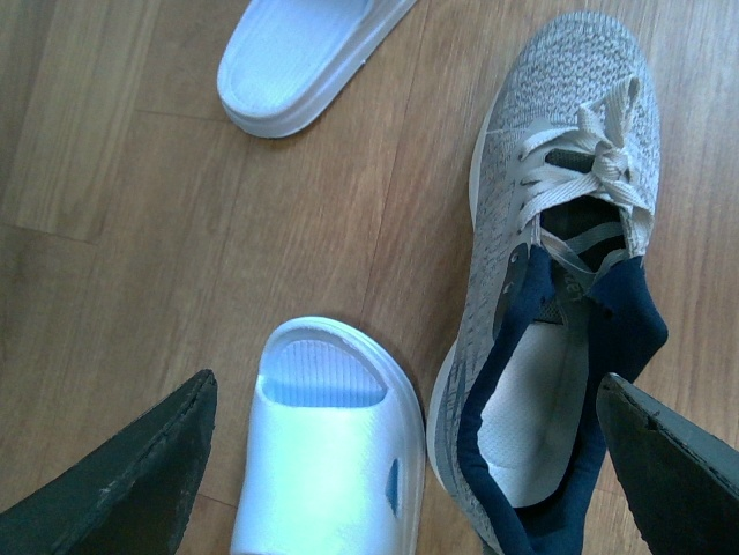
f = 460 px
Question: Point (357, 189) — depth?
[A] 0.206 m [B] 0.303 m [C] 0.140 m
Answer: B

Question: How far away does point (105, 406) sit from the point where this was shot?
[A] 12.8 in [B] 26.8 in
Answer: A

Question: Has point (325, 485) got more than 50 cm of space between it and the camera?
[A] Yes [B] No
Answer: B

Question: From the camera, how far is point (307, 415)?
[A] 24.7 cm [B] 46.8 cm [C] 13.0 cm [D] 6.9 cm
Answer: A

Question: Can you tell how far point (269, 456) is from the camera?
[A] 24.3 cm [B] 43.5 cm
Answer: A

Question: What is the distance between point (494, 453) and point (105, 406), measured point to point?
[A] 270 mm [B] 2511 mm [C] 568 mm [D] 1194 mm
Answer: A

